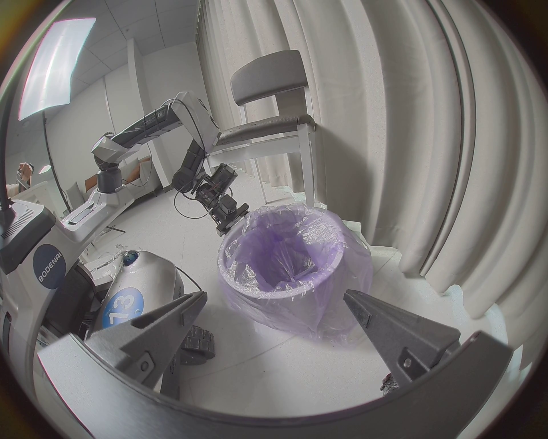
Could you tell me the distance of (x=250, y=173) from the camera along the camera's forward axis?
1.60m

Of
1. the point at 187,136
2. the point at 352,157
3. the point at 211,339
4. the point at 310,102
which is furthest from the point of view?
the point at 187,136

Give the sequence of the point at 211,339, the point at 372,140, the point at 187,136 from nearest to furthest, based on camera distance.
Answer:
1. the point at 211,339
2. the point at 372,140
3. the point at 187,136

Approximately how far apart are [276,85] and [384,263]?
2.815 ft

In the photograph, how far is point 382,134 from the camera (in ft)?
0.93

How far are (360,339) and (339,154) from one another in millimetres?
560

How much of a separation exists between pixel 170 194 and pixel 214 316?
2094 mm

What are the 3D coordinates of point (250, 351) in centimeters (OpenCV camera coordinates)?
(-5.7, 32.3, 28.8)

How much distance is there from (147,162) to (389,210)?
2944 mm

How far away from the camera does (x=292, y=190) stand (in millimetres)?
1031

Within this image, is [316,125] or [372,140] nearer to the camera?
[372,140]

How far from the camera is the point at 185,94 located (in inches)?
9.12

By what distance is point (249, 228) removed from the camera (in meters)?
0.32

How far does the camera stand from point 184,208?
121.8cm

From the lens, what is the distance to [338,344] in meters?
0.27

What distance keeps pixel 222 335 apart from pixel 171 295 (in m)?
0.20

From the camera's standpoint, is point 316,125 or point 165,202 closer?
point 316,125

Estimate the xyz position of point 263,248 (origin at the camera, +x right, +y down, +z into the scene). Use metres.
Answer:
(-0.024, 0.065, 0.334)

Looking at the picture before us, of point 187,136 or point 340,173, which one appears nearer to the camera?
point 340,173

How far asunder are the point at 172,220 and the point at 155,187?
1627 millimetres

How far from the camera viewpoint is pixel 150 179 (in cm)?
193.1

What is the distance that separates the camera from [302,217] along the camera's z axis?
12.50 inches

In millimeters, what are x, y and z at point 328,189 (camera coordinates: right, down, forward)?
(224, -124, 571)
